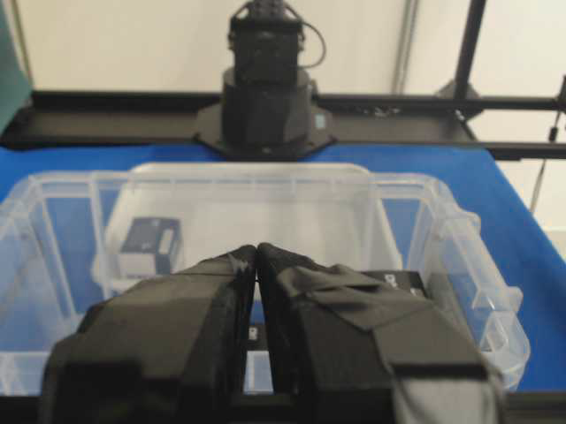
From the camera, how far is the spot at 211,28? Roughly 129.5 centimetres.
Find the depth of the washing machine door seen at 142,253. I don't see the washing machine door anywhere in the frame.
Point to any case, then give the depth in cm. 460,256, 35.3 centimetres
